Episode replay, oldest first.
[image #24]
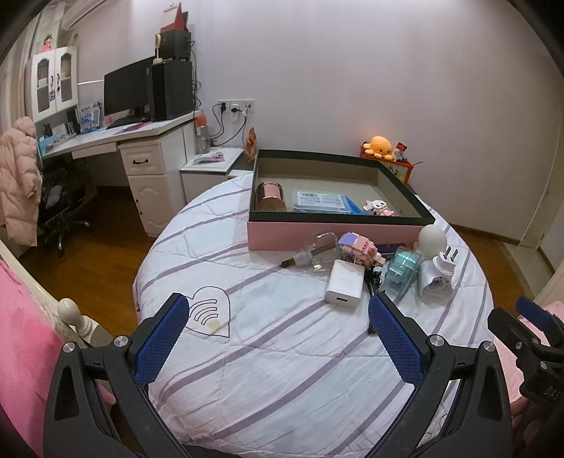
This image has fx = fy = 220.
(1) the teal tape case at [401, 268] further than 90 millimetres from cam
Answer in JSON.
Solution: {"value": true}
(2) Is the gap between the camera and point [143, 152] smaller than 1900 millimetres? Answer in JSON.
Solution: {"value": true}
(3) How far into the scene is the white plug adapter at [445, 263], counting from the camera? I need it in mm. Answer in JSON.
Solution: {"value_mm": 208}
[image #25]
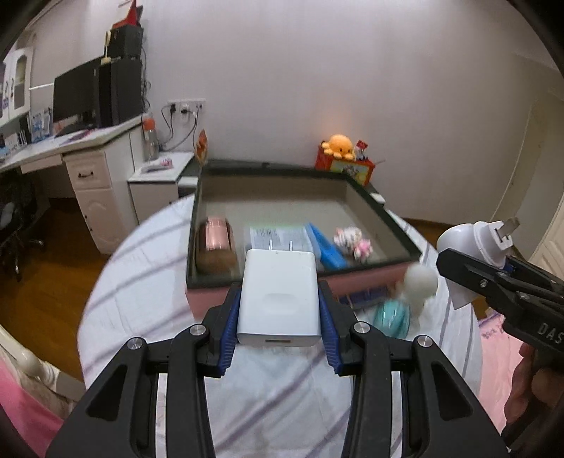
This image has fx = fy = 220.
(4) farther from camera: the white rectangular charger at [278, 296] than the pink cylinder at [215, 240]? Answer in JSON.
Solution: {"value": false}
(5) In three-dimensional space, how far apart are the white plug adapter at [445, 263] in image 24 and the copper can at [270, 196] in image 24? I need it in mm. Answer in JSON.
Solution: {"value_mm": 255}
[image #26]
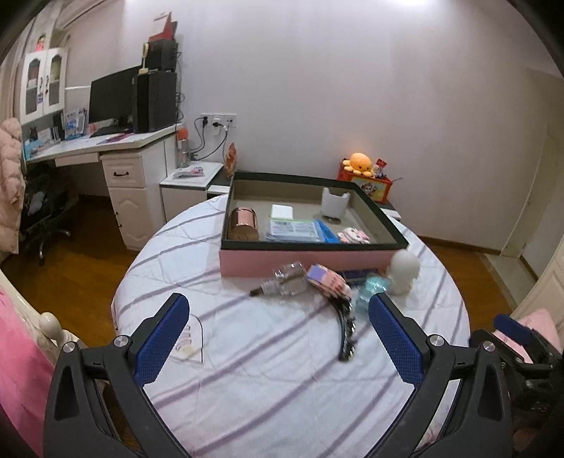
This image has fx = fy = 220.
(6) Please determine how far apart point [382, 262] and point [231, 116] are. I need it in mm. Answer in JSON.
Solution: {"value_mm": 1318}
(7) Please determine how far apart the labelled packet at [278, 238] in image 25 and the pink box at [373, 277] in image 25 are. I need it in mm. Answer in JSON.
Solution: {"value_mm": 123}
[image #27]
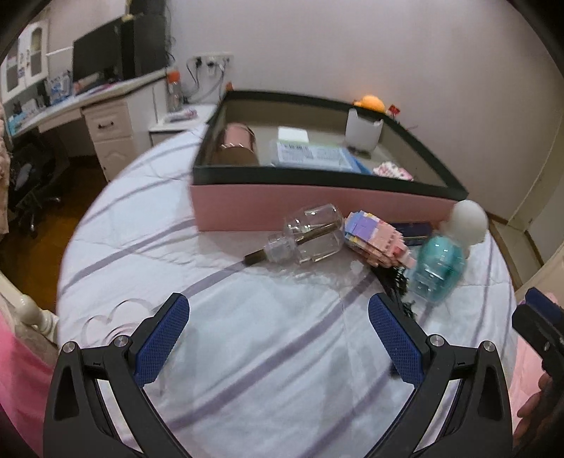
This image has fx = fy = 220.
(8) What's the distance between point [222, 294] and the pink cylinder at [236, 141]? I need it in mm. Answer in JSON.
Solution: {"value_mm": 130}
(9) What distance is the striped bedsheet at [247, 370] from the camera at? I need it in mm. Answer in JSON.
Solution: {"value_mm": 104}
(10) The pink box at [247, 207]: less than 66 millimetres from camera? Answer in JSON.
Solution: {"value": false}
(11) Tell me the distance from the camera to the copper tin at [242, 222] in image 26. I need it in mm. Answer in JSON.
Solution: {"value_mm": 306}
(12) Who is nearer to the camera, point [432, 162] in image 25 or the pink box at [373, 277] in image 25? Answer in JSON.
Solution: {"value": "pink box at [373, 277] in image 25"}
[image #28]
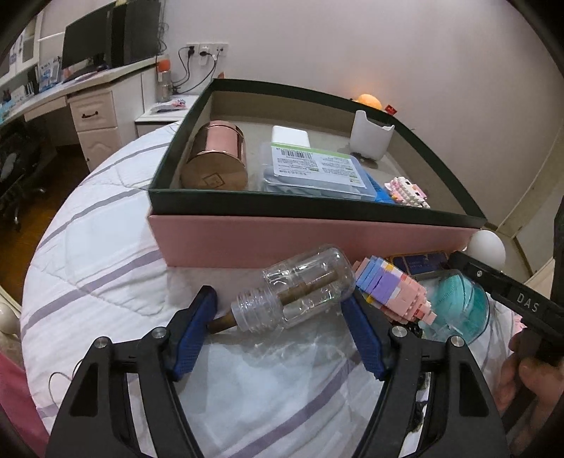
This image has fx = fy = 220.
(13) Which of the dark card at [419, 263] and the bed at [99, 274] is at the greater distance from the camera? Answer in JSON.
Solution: {"value": "dark card"}
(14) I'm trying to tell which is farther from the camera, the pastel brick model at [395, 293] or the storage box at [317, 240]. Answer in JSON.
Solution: {"value": "storage box"}
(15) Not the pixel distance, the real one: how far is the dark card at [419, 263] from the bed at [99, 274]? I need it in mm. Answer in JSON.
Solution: {"value_mm": 235}
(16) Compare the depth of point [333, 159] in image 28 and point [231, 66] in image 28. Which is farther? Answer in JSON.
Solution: {"value": "point [231, 66] in image 28"}
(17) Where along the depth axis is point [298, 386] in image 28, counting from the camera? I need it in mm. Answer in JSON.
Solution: {"value_mm": 91}
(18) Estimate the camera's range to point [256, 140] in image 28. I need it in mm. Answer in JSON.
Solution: {"value_mm": 230}
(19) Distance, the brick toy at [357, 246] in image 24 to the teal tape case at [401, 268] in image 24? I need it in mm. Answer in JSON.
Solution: {"value_mm": 61}
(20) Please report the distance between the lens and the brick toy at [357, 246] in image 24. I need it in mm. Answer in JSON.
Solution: {"value_mm": 237}
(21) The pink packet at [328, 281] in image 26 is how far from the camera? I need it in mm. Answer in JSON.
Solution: {"value_mm": 244}
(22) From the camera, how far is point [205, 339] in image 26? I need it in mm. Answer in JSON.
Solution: {"value_mm": 201}
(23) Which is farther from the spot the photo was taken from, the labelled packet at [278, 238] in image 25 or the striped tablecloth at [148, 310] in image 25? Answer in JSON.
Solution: {"value": "labelled packet"}
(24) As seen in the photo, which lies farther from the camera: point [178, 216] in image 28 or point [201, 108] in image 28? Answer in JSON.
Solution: {"value": "point [201, 108] in image 28"}
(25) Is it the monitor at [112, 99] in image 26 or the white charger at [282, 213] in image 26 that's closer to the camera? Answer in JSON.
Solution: {"value": "white charger"}
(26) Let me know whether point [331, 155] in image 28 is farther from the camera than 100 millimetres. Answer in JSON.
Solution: {"value": true}
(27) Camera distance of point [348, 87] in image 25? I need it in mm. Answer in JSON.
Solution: {"value_mm": 1076}
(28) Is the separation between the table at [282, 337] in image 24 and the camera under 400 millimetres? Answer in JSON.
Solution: {"value": true}
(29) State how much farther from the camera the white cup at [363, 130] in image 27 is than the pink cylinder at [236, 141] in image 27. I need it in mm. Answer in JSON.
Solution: {"value_mm": 86}
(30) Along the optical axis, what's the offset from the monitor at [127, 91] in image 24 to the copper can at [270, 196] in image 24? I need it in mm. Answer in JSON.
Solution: {"value_mm": -702}
